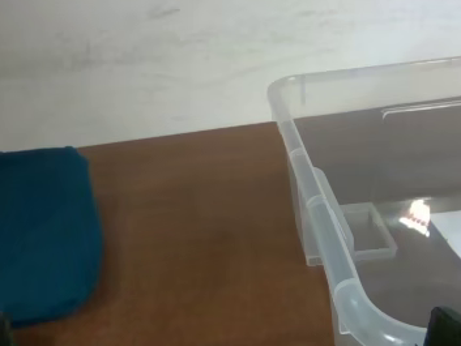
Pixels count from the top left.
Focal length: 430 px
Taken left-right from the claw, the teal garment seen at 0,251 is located 18.9cm to the left.
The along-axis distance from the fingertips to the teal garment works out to 22.4cm.
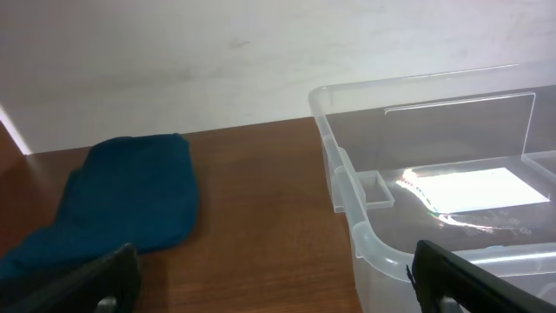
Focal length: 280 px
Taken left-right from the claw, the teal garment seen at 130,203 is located 18.9cm to the left.
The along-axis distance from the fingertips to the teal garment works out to 22.4cm.
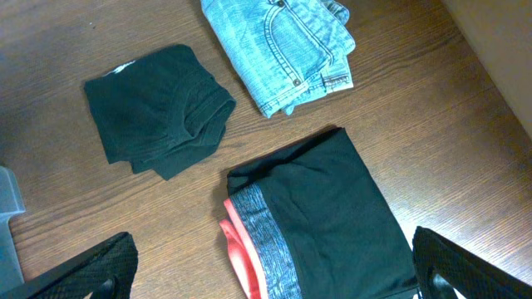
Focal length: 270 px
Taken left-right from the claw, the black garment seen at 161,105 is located 12.9cm to the left.
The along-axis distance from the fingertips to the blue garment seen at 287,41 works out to 30.6cm.
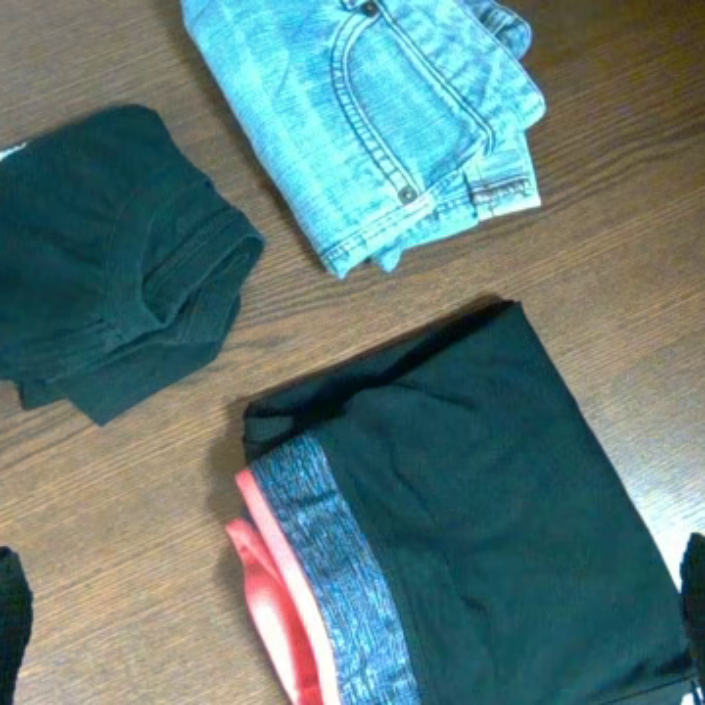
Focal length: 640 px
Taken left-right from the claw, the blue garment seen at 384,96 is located 2.9cm to the right.
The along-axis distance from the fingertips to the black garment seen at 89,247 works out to 25.7cm.
